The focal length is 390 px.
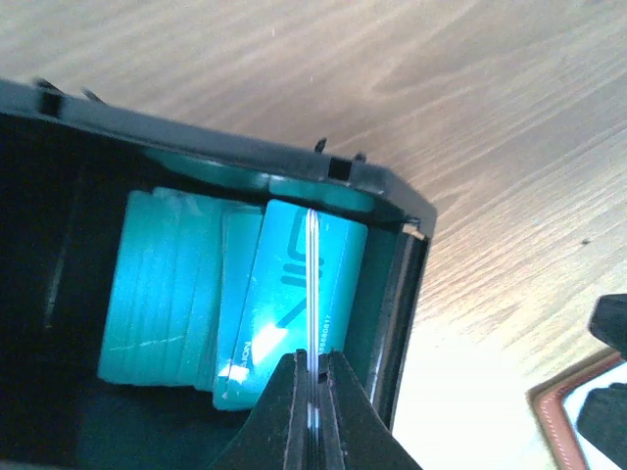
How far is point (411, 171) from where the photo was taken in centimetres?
20.8

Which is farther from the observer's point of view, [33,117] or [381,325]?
[381,325]

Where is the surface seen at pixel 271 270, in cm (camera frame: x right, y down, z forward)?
(-1.8, 1.4, 17.1)

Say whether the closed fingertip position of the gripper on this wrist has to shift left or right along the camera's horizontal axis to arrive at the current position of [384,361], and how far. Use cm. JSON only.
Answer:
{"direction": "right", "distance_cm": 3.0}

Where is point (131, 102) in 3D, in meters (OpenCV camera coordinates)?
(-0.090, -0.069, 0.191)

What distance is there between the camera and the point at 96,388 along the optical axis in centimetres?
17.1

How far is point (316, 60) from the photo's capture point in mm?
202

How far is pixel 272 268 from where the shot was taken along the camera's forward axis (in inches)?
6.73

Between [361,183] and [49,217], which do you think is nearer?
[361,183]

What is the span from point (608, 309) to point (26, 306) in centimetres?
23.5

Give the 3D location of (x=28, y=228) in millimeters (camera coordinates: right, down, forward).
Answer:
(-129, -5, 174)

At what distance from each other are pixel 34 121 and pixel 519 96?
22.9 cm

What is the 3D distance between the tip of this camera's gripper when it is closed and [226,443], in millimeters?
81

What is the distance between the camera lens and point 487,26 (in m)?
0.212

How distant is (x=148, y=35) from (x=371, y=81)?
0.117 metres

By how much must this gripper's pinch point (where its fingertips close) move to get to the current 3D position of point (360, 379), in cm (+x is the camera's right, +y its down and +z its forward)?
(2.0, 2.6, 7.0)

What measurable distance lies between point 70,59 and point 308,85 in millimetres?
119

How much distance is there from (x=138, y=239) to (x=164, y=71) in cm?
8.8

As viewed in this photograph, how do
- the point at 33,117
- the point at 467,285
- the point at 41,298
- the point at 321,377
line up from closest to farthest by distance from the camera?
the point at 321,377 < the point at 33,117 < the point at 41,298 < the point at 467,285

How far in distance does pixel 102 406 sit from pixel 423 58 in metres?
0.229

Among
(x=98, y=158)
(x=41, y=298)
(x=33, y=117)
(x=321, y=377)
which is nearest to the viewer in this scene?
(x=321, y=377)

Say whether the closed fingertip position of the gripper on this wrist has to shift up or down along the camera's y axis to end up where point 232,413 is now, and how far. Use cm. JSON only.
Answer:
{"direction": "down", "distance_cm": 4.4}

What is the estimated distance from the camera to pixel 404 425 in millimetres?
208

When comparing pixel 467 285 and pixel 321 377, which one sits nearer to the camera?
pixel 321 377

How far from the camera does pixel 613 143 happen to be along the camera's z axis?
0.221m

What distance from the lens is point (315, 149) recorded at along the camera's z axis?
0.201 meters

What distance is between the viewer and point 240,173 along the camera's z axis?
5.11 inches
